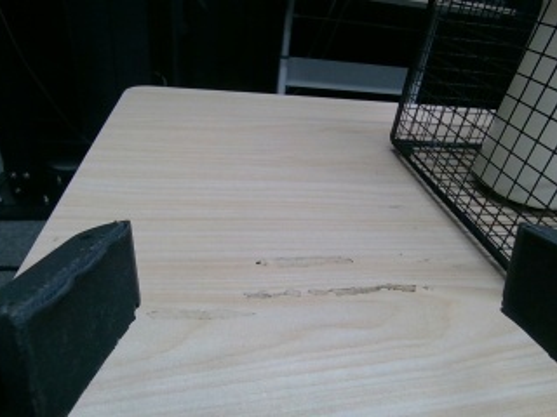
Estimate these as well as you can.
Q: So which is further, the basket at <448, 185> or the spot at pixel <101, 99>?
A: The spot at pixel <101, 99>.
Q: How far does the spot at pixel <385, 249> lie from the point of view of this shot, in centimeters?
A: 23.9 cm.
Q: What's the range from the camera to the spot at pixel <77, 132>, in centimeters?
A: 140.1 cm.
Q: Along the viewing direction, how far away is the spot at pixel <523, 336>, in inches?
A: 7.4 in.
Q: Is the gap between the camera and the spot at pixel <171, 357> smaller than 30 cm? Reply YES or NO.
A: YES.
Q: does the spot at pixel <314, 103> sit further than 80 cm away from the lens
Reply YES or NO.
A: NO.
